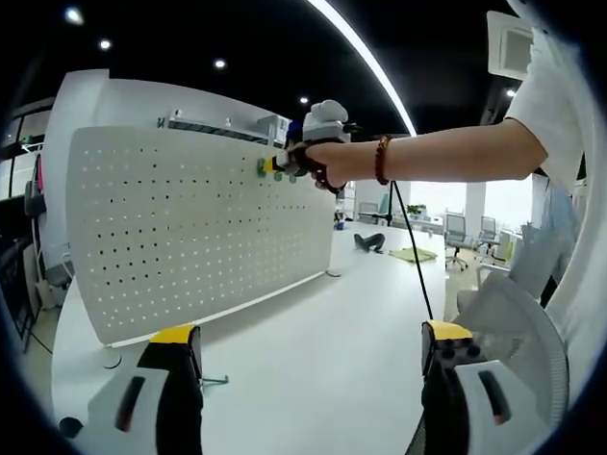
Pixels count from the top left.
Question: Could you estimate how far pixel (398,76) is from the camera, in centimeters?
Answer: Depth: 222.9 cm.

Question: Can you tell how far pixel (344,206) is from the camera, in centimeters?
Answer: It's 484.3 cm away.

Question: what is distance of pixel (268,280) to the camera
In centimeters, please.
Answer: Pixel (268,280) sits about 49.9 cm away.

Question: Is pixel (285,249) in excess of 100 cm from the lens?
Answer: no

